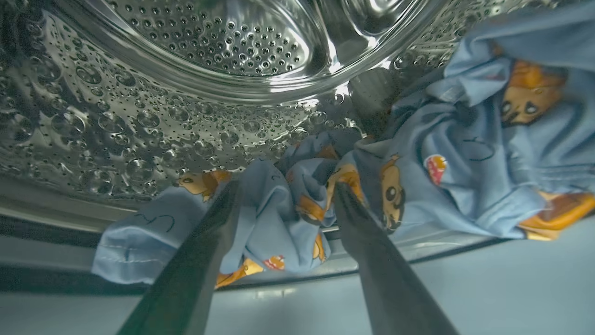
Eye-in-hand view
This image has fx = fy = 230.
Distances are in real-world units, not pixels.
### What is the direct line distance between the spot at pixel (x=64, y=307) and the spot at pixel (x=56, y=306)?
0.3 centimetres

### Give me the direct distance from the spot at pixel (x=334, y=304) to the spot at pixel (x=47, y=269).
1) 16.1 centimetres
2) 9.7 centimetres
1

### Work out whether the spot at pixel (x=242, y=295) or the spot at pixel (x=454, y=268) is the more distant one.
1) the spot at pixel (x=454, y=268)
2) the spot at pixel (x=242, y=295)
2

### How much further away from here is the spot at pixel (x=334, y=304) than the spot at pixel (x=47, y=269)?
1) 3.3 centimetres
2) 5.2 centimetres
2

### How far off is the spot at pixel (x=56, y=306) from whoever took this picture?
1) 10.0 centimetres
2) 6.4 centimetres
1

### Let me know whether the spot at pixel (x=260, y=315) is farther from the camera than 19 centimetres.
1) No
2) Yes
1

